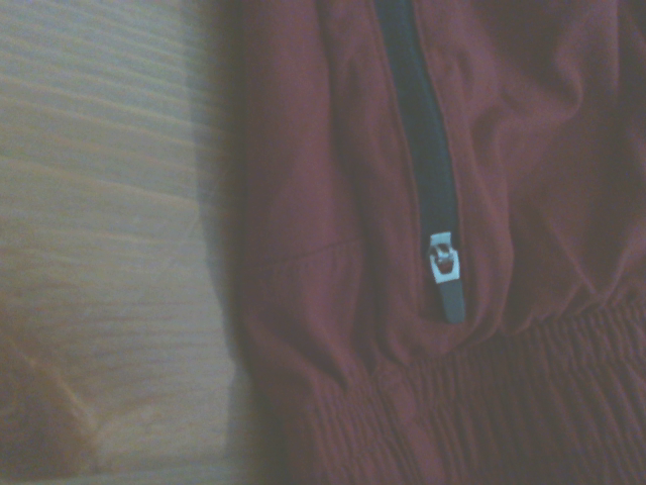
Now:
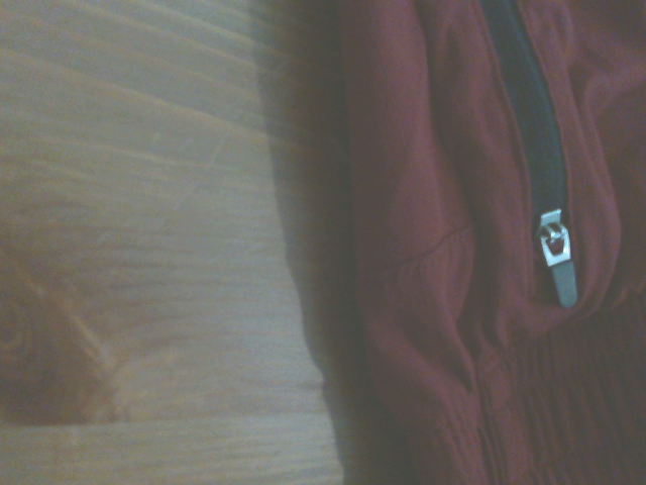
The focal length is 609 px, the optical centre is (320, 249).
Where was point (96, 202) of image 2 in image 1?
[82, 281]
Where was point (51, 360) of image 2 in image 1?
[43, 422]
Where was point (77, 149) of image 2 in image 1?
[65, 236]
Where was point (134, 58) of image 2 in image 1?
[115, 153]
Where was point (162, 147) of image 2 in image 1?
[140, 229]
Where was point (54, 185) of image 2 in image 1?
[44, 269]
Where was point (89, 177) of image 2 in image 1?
[75, 260]
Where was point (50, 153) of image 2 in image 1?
[42, 241]
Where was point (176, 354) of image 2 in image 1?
[152, 411]
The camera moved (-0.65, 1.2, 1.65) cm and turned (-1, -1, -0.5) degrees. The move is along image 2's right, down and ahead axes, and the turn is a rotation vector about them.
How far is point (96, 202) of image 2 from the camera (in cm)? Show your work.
Match in image 1: (82, 281)
Lens distortion: small
With the camera's turn undone = (82, 281) rotated by (1, 1, 0.5) degrees = (94, 268)
Parallax in y = 268 − 202 = 66 px
Pixels from centre = 268 − 249 = 19 px
Depth = (focal length × move down − pixels from centre × move ahead) / parallax = (609 × 1.2 − 19 × 1.65) / 66 = (730.8 − 31.35) / 66 = 699.45 / 66 = 10.6 cm
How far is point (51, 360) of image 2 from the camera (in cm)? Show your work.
Match in image 1: (43, 422)
Lens distortion: small
With the camera's turn undone = (43, 422) rotated by (1, 1, 0.5) degrees = (56, 407)
Parallax in y = 407 − 360 = 47 px
Pixels from centre = 407 − 249 = 158 px
Depth = (focal length × move down − pixels from centre × move ahead) / parallax = (609 × 1.2 − 158 × 1.65) / 47 = (730.8 − 260.7) / 47 = 470.1 / 47 = 10.0 cm
